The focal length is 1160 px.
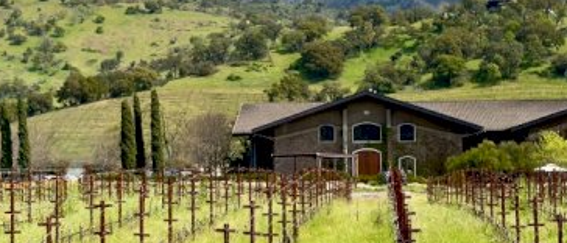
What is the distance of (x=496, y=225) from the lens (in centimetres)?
2948

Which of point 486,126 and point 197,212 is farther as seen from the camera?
point 486,126

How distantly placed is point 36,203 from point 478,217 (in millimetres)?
18528

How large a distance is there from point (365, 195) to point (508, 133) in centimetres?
1685

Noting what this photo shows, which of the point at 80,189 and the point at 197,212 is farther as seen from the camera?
the point at 80,189

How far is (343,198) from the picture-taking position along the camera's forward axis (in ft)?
157

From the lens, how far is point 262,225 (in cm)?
3308

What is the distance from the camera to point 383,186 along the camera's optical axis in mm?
62841

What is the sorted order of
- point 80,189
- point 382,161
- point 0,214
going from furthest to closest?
point 382,161, point 80,189, point 0,214

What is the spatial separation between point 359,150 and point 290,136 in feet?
13.5

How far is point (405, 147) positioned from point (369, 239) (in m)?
42.4

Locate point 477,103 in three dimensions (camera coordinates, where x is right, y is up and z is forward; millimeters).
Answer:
(12276, 1142, 74148)

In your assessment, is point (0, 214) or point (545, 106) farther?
point (545, 106)

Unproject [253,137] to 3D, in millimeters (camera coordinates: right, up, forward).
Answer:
(-1873, -1006, 71740)

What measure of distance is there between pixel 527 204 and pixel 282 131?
3083cm

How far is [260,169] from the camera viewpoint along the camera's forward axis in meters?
69.3

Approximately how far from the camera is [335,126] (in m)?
68.4

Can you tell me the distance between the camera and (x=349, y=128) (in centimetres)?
6807

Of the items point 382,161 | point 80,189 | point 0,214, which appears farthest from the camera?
point 382,161

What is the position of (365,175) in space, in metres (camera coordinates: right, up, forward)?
(4.68, -3.08, 67.06)

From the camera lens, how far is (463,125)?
220 feet

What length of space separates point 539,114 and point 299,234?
4381cm

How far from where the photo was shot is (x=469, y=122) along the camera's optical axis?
2653 inches
